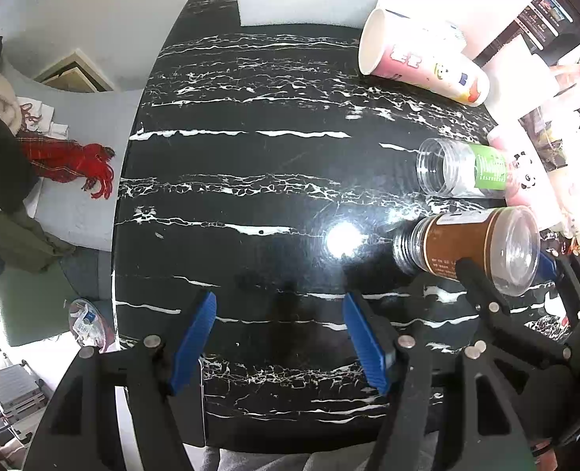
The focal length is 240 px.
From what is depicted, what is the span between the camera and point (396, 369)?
2.69 inches

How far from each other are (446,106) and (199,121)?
0.309m

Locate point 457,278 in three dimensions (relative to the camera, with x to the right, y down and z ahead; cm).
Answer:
(11.8, 3.1, 13.9)

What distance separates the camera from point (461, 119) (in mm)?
237

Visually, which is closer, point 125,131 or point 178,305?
point 178,305

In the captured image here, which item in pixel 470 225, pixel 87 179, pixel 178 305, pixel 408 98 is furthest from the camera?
pixel 87 179

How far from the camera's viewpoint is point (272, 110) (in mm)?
228

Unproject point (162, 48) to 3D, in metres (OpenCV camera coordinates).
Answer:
(-0.179, -0.267, 0.232)

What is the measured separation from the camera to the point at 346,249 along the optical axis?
8.75 inches

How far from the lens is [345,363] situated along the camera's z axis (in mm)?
216

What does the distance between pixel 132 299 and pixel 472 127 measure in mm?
471

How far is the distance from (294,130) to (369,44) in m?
0.146

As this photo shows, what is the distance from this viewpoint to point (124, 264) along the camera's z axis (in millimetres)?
215

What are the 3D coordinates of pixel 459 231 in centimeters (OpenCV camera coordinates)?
(12.5, -0.2, 14.7)

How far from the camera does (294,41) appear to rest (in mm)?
235

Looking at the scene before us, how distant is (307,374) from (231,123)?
26.8 cm

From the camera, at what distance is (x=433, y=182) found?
0.665ft

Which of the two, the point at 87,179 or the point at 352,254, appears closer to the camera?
the point at 352,254

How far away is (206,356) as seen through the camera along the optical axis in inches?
8.35

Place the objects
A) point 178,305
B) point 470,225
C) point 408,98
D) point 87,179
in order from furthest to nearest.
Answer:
point 87,179
point 408,98
point 178,305
point 470,225

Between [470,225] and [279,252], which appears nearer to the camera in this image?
[470,225]

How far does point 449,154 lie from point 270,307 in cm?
21.5

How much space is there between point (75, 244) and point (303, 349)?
70.7cm
